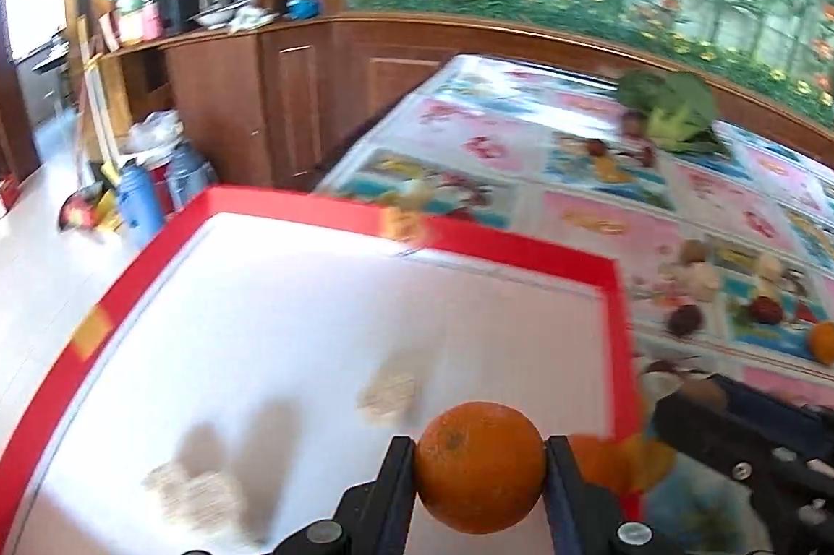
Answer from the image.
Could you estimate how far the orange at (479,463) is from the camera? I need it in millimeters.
100 mm.
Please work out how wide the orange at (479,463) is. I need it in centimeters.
3.2 cm.
